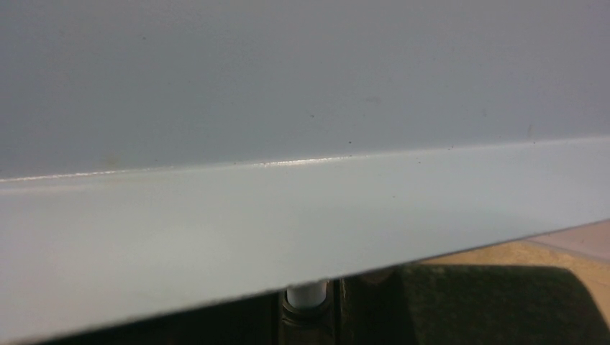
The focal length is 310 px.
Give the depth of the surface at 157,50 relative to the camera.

~1.8 inches.

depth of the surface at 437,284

~1.3 inches.

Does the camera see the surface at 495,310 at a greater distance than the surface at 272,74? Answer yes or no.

No.

